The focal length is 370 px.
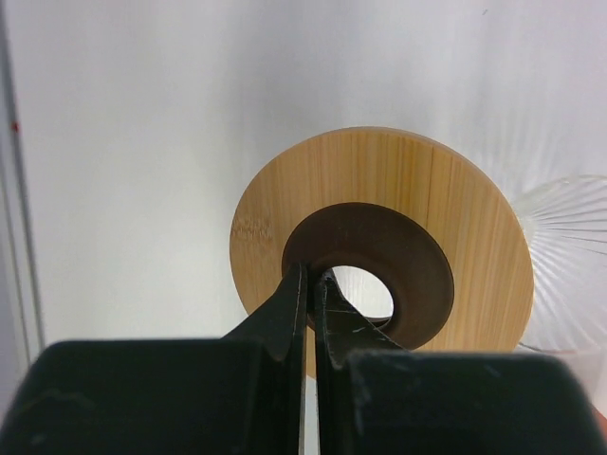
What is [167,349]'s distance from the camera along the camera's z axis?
34 millimetres

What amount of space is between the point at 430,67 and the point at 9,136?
0.301 metres

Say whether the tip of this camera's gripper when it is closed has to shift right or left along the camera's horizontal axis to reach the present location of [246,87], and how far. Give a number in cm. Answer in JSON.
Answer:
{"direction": "left", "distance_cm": 4.2}

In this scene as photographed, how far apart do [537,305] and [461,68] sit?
17.9cm

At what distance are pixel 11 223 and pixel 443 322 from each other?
317 millimetres

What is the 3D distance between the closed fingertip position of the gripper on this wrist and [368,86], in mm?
150

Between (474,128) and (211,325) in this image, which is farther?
(211,325)

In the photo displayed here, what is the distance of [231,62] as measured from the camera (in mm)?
242

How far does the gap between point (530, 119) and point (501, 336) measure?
17.6cm

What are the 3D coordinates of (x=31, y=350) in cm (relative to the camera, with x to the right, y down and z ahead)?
(-23.0, 10.2, 30.5)

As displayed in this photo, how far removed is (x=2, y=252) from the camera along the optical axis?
0.294 meters

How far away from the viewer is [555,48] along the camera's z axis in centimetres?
23.2

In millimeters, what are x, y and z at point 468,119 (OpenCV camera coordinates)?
(106, -72, 244)

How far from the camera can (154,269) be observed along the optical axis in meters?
0.279

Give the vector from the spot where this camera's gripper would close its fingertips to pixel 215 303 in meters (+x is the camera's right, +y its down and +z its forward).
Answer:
(-0.072, 0.039, 0.134)

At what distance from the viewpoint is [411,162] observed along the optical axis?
0.122m

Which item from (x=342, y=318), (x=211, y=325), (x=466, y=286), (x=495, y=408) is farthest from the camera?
(x=211, y=325)

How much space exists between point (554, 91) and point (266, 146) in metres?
0.192

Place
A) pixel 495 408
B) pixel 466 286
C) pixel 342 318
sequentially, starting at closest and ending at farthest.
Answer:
pixel 495 408 < pixel 342 318 < pixel 466 286

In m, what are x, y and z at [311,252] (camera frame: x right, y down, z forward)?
(0.001, 0.009, 0.139)

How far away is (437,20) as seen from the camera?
231 millimetres

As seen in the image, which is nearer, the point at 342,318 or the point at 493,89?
the point at 342,318

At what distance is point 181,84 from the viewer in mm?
247

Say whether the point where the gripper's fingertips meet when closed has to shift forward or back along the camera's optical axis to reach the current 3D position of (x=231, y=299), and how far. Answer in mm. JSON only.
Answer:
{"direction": "forward", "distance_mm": 132}

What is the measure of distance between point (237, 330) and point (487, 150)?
0.226 m

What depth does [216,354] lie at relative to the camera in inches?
1.32

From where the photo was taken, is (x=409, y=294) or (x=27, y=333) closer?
(x=409, y=294)
